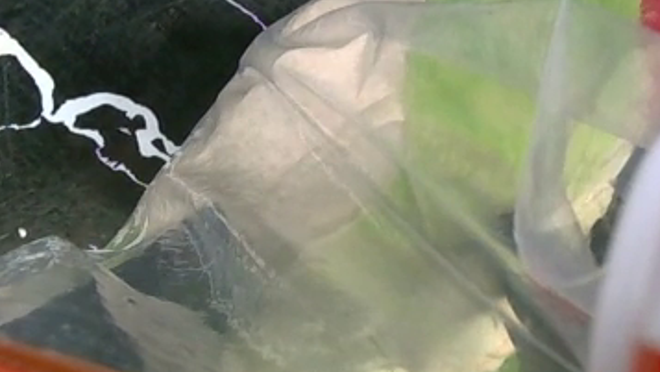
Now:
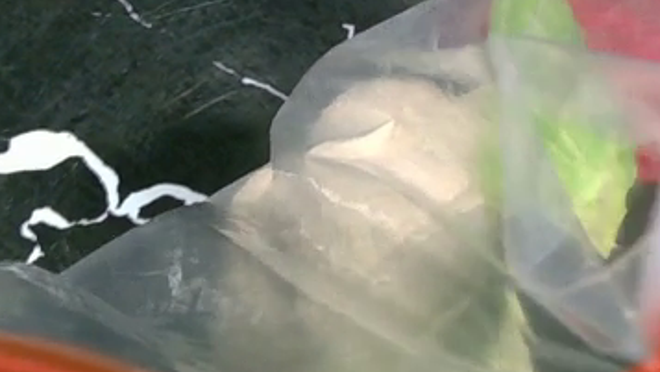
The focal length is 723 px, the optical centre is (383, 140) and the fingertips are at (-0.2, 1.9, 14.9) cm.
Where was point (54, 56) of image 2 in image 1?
out of view
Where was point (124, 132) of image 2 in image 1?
[63, 32]
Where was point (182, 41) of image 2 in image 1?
out of view
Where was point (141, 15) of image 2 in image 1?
out of view
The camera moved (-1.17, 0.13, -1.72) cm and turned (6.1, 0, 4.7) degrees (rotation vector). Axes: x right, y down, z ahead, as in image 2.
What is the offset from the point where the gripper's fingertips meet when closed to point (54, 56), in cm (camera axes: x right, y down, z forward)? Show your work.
Same point in image 1: out of view, so can't triangulate
Depth by eye ≈ 21.7 cm
Right of the camera = (x - centre x) × depth / focal length = (54 - 383) × 21.7 / 723 = -9.9 cm
Down from the camera = (y - centre y) × depth / focal length = (56 - 140) × 21.7 / 723 = -2.5 cm
Offset = (right, down, depth) - fingertips = (-9.9, -2.5, 21.7) - (-0.2, 1.9, 14.9) = (-9.7, -4.4, 6.8) cm
Would the fingertips close on that exact spot? no
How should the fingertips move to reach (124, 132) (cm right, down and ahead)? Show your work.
Same point in image 1: (63, 32)
Lens distortion: small
Corrected for the turn = (63, 32) rotated by (-6.1, 0, -4.7) degrees = (61, 136)
Disparity in x = 61 - 124 = -63 px
Pixels from centre = 61 - 383 = -322 px
Depth = (focal length × move right - pixels from centre × move ahead) / disparity = (723 × (-1.17) - (-322) × (-1.72)) / (-63) = (-845.91 - 553.84) / (-63) = -1399.75 / (-63) = 22.2 cm
Right of the camera = (x - centre x) × depth / focal length = (124 - 383) × 22.2 / 723 = -8.0 cm
Down from the camera = (y - centre y) × depth / focal length = (132 - 140) × 22.2 / 723 = -0.2 cm
Offset = (right, down, depth) - fingertips = (-8.0, -0.2, 22.2) - (-0.2, 1.9, 14.9) = (-7.8, -2.1, 7.3) cm
Would the fingertips close on that exact spot? no
